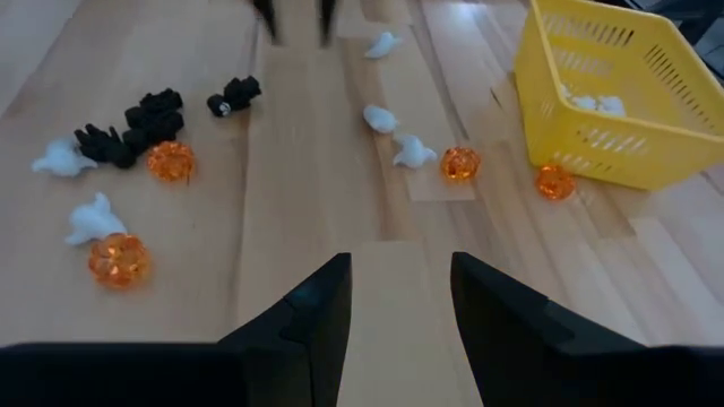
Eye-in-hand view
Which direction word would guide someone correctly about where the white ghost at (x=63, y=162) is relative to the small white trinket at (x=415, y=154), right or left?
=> left
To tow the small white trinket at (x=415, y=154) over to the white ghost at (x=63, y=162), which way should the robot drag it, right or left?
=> left
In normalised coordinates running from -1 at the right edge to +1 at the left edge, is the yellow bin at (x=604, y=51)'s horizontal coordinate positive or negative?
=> negative
